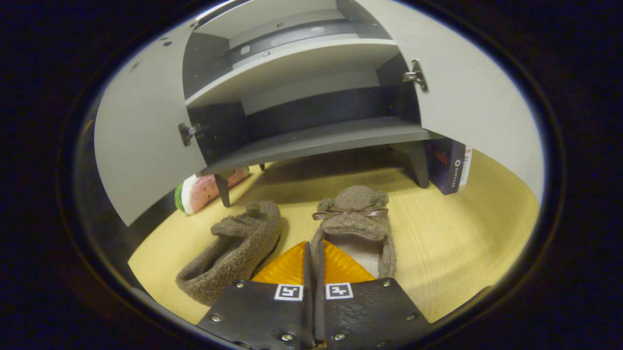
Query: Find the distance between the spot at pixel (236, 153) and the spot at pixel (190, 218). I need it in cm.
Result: My estimate is 27.6 cm.
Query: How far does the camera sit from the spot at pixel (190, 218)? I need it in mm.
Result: Maybe 353 mm.
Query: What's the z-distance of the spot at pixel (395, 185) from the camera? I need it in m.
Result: Depth: 0.281 m.
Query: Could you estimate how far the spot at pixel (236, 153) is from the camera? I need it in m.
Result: Depth: 0.371 m.
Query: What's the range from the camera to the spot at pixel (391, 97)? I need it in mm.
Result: It's about 333 mm away.
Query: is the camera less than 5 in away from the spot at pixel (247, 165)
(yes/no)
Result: No
